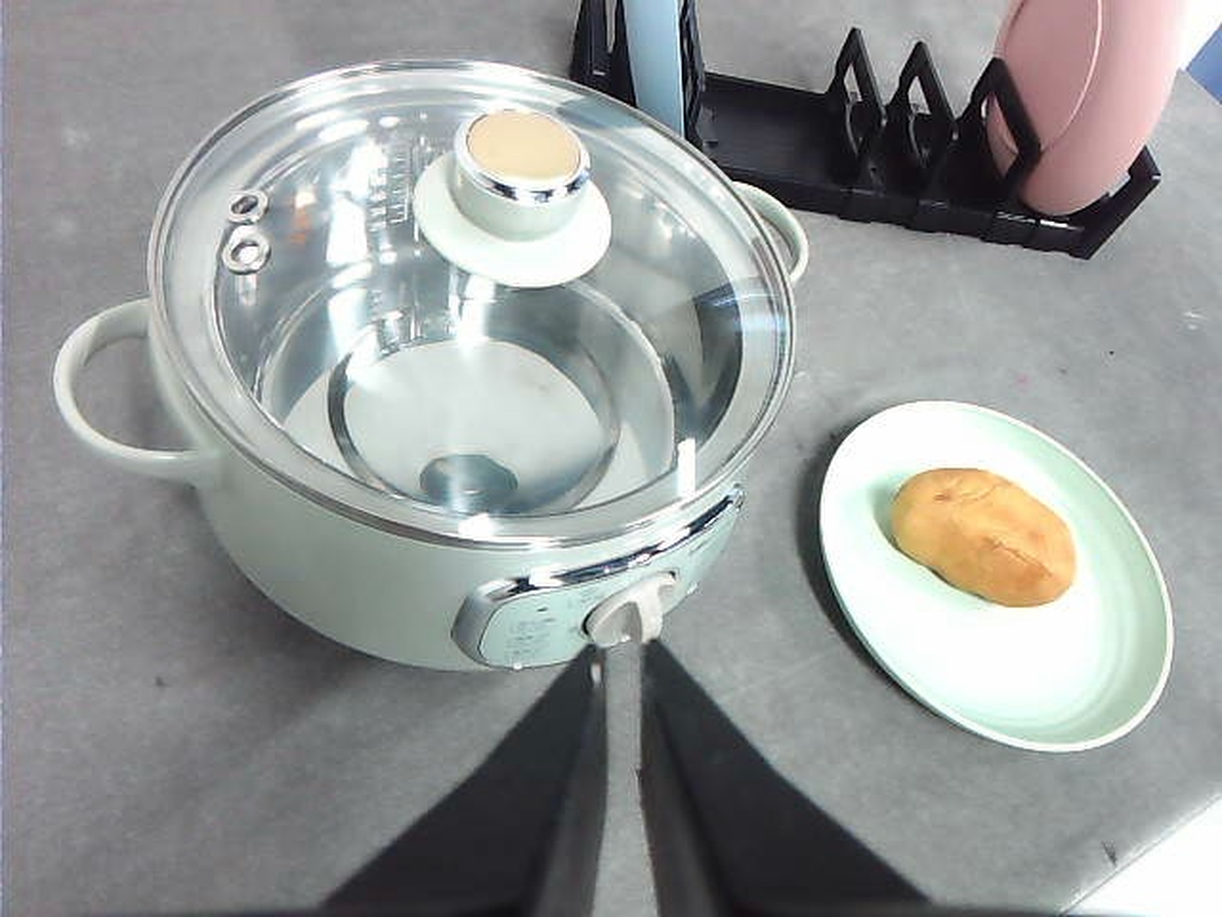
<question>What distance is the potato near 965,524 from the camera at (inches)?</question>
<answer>Approximately 17.6 in.</answer>
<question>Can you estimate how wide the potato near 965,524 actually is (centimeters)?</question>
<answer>My estimate is 6.2 cm.</answer>
